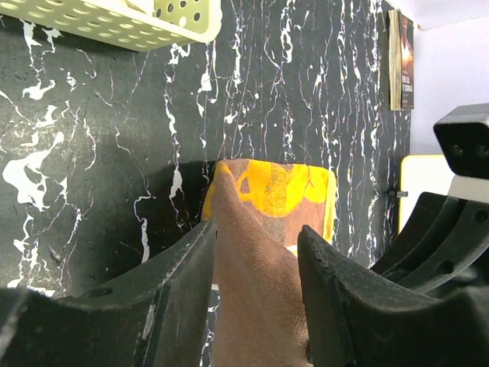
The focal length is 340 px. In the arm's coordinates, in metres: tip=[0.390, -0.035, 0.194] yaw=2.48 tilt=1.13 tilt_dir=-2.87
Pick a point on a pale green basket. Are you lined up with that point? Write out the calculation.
Pale green basket: pixel (156, 29)
Spot straight below the gripper: (82, 199)
Gap right in the image ≈ 0.023 m
Gap up in the image ≈ 0.119 m
Image right, in the arm's axes = (cos(yaw), sin(yaw)) = (cos(2.48), sin(2.48)) = (-0.789, 0.614)
Image up, in the arm's axes = (-sin(yaw), cos(yaw)) = (-0.614, -0.789)
Move = gap right · image right + gap up · image up = 0.023 · (-0.789, 0.614) + 0.119 · (-0.614, -0.789) = (-0.091, -0.080) m
Goal = tip + move = (0.390, -0.035) + (-0.091, -0.080) = (0.299, -0.115) m
Distance to move = √((-0.091)² + (-0.080)²) = 0.121 m
Lined up (within 0.02 m)? 0.121 ≥ 0.02, so no
